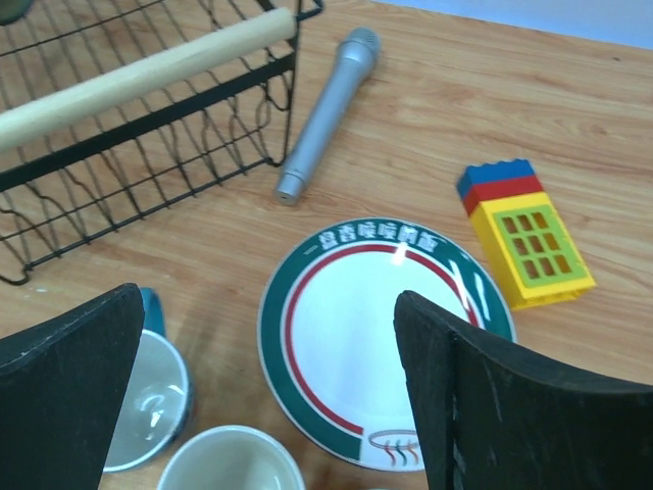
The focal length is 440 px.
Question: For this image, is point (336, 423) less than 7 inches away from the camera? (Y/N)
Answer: N

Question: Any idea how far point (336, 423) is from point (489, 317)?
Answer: approx. 5.9 inches

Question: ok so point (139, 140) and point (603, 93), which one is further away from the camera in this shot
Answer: point (603, 93)

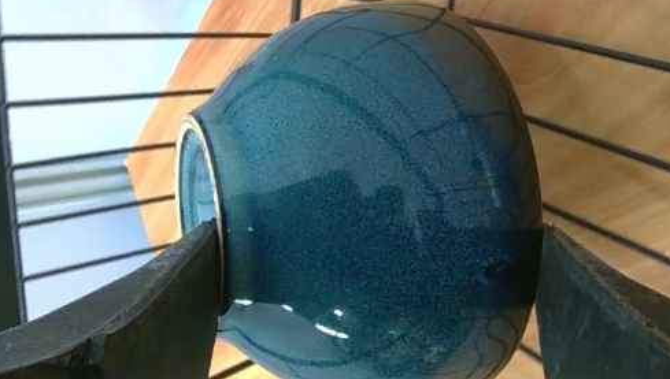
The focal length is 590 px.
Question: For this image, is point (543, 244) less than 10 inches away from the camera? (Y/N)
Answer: Y

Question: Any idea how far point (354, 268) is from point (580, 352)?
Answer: approx. 1.9 inches

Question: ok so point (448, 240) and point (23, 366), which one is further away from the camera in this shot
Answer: point (448, 240)

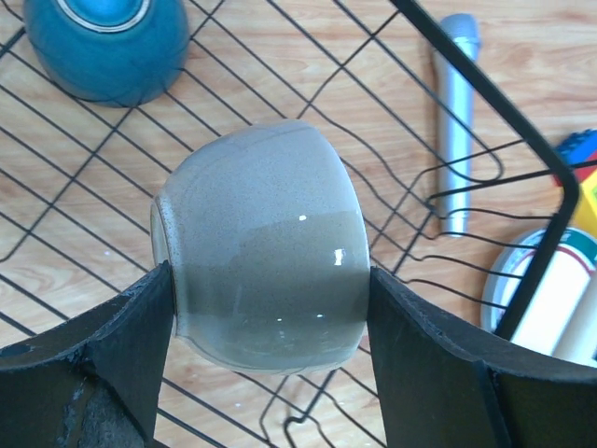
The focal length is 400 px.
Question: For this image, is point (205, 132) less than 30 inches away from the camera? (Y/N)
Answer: Y

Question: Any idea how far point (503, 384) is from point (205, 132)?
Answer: approx. 13.6 inches

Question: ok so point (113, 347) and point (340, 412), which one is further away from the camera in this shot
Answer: point (340, 412)

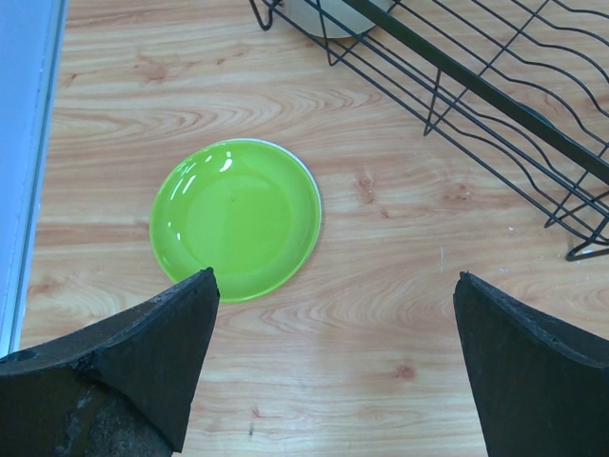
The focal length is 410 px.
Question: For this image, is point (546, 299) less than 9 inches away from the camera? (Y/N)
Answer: N

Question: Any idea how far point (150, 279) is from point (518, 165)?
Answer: approx. 14.2 inches

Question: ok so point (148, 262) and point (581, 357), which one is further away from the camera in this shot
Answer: point (148, 262)

